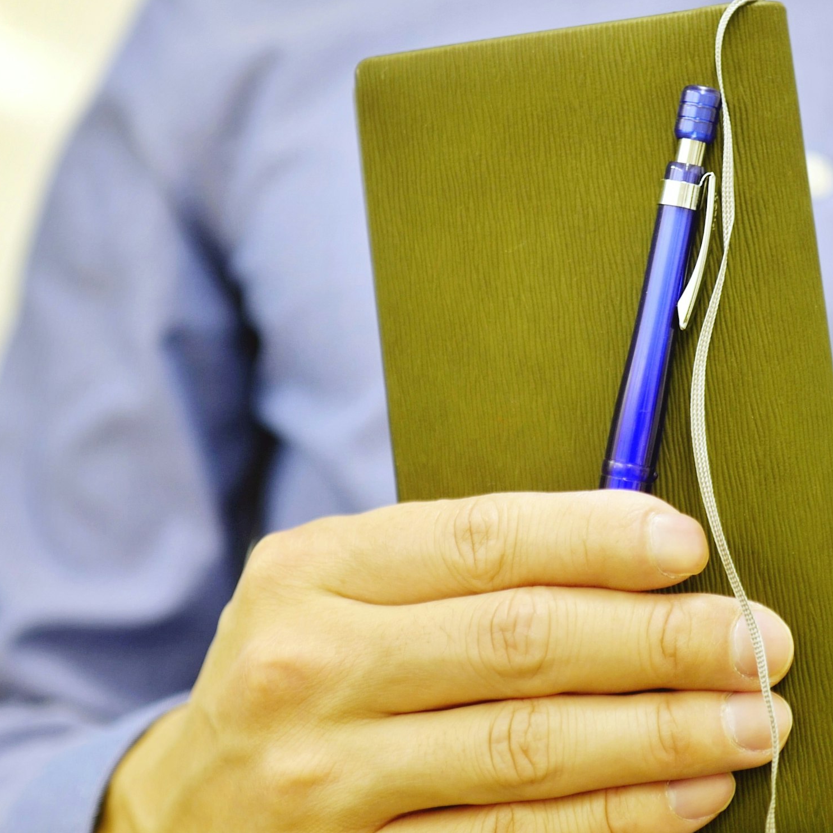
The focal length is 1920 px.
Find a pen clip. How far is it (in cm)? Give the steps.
Pixel: (700, 249)
Edges: (683, 331), (715, 174)
Span in the image = √((715 − 683)² + (331 − 174)²) = 160 px
Actual span ≈ 3.3 cm
Depth = focal length × actual span ÷ span in the image = 1920 × 3.3 ÷ 160 = 39.6 cm
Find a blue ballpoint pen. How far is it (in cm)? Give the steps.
Pixel: (663, 294)
Edges: (625, 488), (707, 88)
Span in the image = √((707 − 625)² + (488 − 88)²) = 408 px
Actual span ≈ 8.3 cm
Depth = focal length × actual span ÷ span in the image = 1920 × 8.3 ÷ 408 = 39.1 cm
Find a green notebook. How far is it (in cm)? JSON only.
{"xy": [560, 320], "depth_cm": 40.5}
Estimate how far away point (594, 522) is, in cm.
38.3
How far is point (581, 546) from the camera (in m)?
0.383
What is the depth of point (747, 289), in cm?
39.1
